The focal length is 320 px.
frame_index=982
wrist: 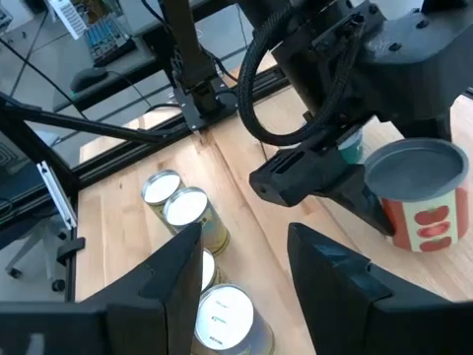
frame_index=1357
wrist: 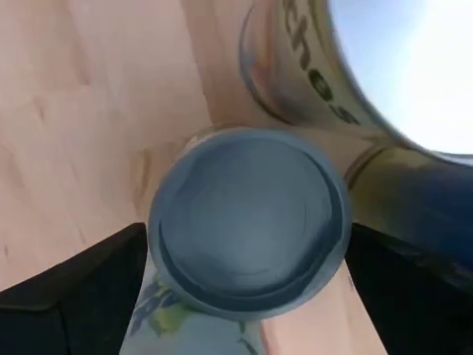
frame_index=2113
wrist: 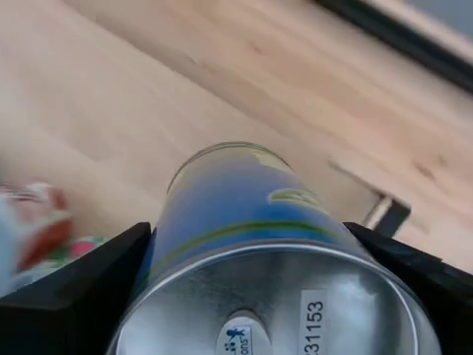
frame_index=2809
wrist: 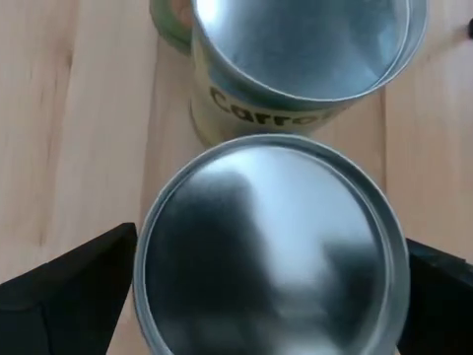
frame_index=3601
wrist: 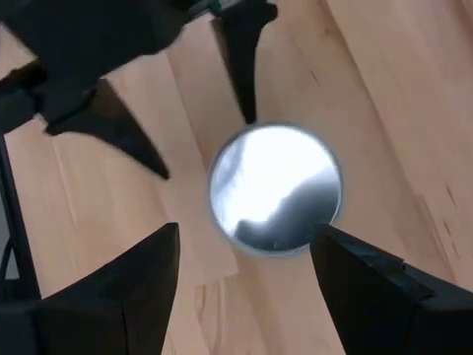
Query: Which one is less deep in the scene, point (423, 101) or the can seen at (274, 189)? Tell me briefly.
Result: The can seen at (274, 189) is closer.
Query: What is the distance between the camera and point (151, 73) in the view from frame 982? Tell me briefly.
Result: Around 98.0 cm.
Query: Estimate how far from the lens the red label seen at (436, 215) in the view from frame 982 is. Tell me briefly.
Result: It's 22.2 cm away.
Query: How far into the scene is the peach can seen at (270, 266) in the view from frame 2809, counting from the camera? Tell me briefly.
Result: Around 7.6 cm.
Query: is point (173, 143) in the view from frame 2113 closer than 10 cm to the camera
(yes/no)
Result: No
